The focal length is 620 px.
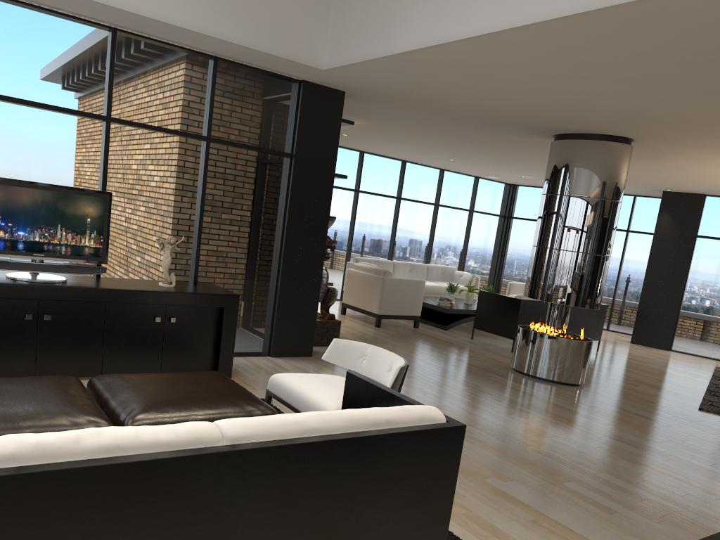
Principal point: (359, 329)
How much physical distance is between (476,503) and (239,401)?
1.47 m

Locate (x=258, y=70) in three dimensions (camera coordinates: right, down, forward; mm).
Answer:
(-934, -2380, 5708)

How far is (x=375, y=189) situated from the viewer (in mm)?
11573

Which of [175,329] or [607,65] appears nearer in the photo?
[607,65]

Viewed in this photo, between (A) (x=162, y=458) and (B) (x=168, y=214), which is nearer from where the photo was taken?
(A) (x=162, y=458)

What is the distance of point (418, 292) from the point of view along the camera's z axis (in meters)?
9.44

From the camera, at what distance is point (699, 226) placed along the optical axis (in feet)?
34.8

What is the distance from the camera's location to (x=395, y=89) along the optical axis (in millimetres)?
5796

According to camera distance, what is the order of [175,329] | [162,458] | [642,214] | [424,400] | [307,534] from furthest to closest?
[642,214] → [424,400] → [175,329] → [307,534] → [162,458]

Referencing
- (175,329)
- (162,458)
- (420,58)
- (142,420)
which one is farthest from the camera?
(175,329)

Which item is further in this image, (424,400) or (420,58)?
(424,400)

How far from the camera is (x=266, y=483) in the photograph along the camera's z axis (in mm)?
2005

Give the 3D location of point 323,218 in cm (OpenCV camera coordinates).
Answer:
(-38, -114, 637)

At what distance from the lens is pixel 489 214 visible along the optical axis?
1331 centimetres

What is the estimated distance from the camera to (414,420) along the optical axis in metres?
2.40

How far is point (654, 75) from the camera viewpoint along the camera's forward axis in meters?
4.24

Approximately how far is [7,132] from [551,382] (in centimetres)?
578

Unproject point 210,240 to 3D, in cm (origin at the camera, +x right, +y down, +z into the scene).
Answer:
(-141, -84, 585)

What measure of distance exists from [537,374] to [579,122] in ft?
8.97

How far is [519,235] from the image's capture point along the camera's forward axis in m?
13.6

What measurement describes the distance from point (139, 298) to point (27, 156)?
143cm

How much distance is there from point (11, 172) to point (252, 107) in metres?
2.14

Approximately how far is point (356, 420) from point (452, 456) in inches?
19.2
